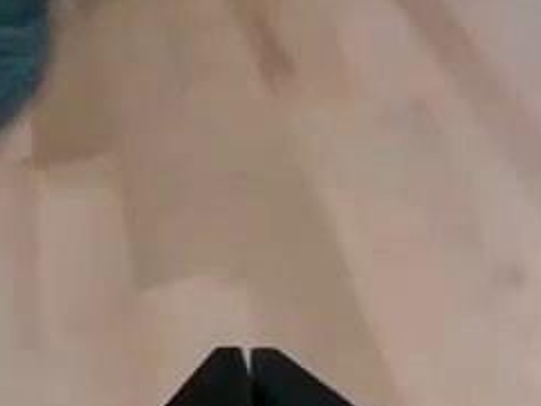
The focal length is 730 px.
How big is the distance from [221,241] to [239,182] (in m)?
0.039

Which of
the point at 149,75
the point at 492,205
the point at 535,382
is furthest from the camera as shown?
the point at 149,75

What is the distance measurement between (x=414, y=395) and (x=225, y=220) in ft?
0.406

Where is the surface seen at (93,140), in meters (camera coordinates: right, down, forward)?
(-0.101, -0.036, 0.408)

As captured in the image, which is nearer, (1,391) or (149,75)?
(1,391)

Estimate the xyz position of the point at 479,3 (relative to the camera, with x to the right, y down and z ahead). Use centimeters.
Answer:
(12.0, -11.6, 45.8)

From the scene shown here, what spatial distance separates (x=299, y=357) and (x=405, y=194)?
0.338 feet

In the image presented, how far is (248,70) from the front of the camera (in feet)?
1.434

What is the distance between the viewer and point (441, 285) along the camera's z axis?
32.2cm

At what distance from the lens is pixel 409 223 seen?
0.347 meters

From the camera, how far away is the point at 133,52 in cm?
46.2

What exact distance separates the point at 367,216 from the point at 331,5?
0.176 metres

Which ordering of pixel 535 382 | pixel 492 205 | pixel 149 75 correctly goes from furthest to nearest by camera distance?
pixel 149 75, pixel 492 205, pixel 535 382

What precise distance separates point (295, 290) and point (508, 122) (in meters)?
0.146

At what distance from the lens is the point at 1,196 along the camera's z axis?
0.384 m

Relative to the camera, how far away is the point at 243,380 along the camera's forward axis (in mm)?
91

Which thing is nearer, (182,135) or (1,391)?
(1,391)

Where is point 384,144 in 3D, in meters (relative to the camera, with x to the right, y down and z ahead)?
(0.056, -0.029, 0.385)

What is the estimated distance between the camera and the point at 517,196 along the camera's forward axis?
354 mm

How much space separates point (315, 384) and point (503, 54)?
1.206 ft

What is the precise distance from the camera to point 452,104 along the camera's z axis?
1.314 ft

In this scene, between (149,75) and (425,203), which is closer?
(425,203)

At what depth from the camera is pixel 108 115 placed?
1.385ft
